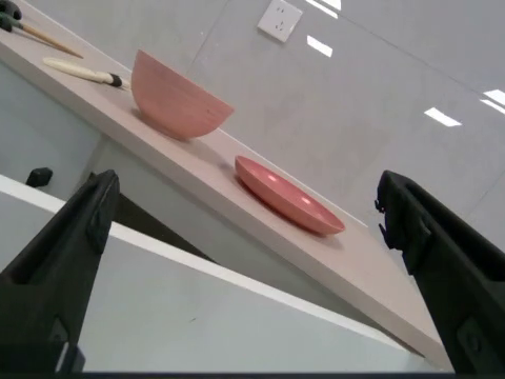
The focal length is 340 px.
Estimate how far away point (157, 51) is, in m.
0.958
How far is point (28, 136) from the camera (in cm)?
38.7
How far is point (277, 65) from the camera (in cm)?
86.1
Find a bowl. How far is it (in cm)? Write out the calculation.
Position in the image: (183, 111)
Edge pixels: (131, 79), (213, 130)
Apparent span = √((213 - 131)² + (130 - 79)²) = 97 px
True span ≈ 11.9 cm
Distance = focal length × true span / apparent span = 340 × 11.9 / 97 = 41.7 cm
